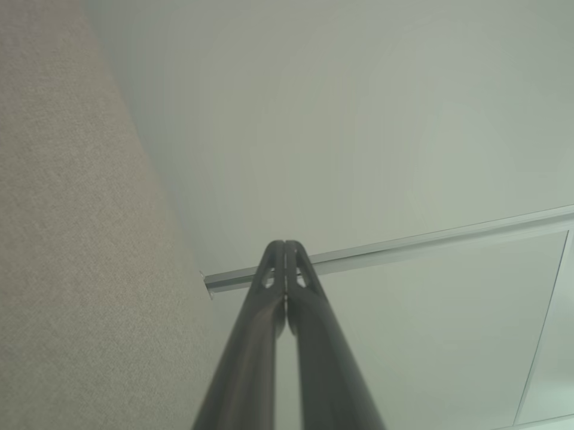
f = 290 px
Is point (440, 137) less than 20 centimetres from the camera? No.
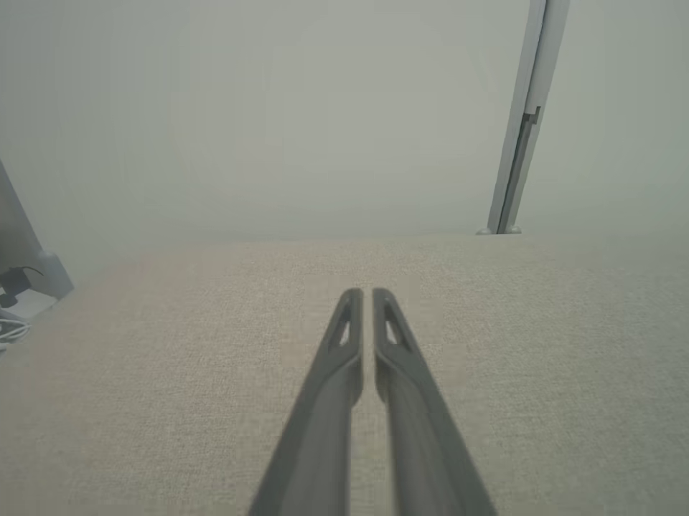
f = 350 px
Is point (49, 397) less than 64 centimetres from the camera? Yes.
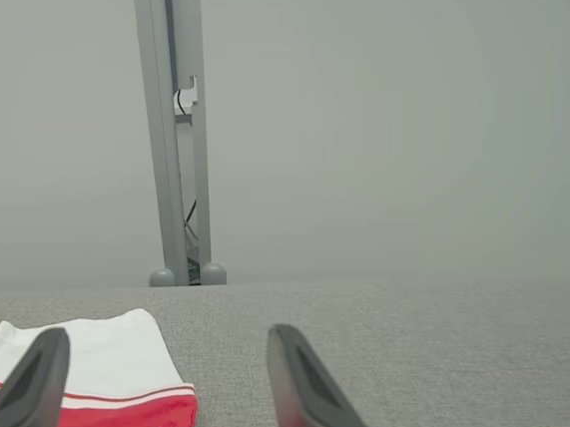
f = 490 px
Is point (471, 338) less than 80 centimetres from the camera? Yes.
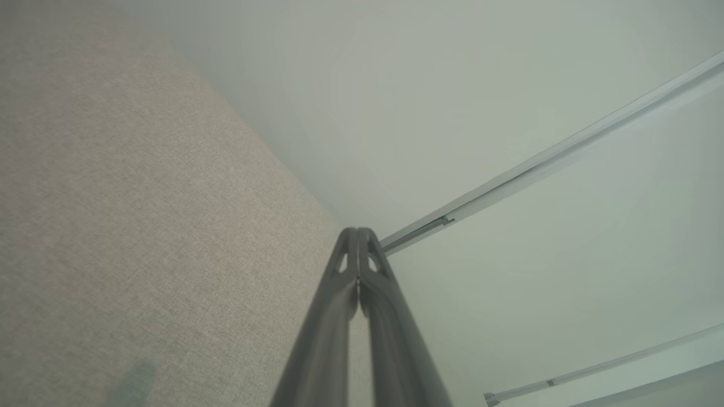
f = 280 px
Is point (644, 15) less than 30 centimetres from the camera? No.
